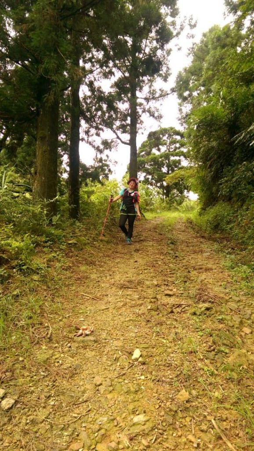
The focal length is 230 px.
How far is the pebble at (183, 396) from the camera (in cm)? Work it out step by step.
Endpoints: (187, 391), (179, 401)
Actual size ≈ 9.8 cm
Apparent size = √((187 - 179)² + (401 - 391)²) = 13 px
Distance = focal length · actual size / apparent size = 230 · 9.8 / 13 = 173.4 cm
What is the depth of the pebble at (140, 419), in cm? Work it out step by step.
Endpoints: (132, 420), (148, 417)
Actual size ≈ 11.8 cm
Apparent size = √((148 - 132)² + (420 - 417)²) = 16 px
Distance = focal length · actual size / apparent size = 230 · 11.8 / 16 = 169.6 cm
